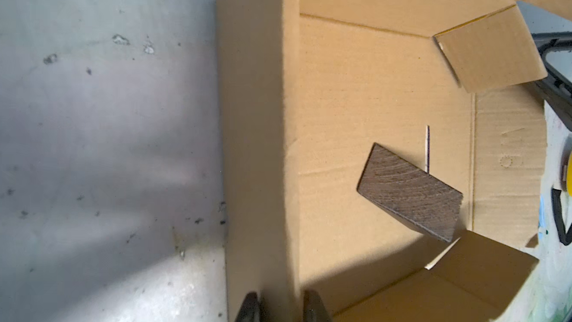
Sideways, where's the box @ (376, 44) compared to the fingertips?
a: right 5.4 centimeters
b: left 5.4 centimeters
a
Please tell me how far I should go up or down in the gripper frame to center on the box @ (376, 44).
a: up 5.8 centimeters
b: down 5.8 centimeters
a
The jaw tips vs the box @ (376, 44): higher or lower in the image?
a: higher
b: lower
b
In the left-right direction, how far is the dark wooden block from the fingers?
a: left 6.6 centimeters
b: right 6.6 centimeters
b
